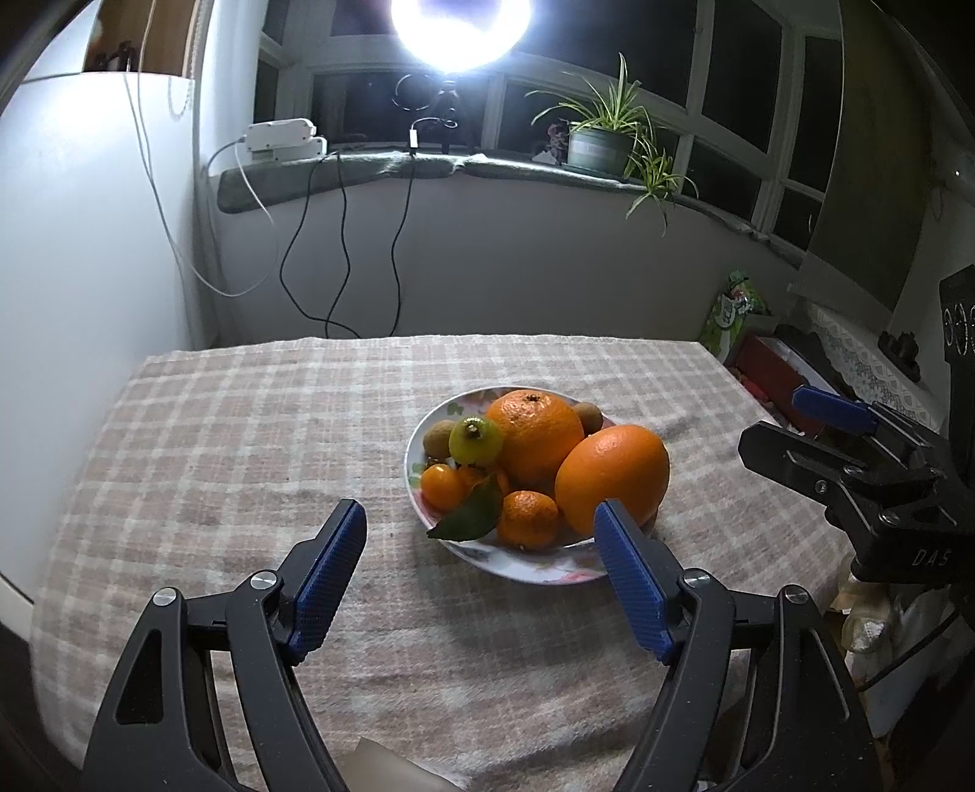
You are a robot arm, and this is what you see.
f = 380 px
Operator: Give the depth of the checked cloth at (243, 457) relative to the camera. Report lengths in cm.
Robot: 26.2
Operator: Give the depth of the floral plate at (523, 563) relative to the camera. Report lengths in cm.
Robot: 20.3
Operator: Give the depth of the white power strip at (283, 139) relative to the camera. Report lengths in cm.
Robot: 45.2
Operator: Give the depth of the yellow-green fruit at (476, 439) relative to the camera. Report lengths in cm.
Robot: 22.3
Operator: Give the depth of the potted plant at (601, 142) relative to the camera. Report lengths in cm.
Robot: 59.3
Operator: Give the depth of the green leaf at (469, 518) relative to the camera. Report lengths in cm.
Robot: 20.1
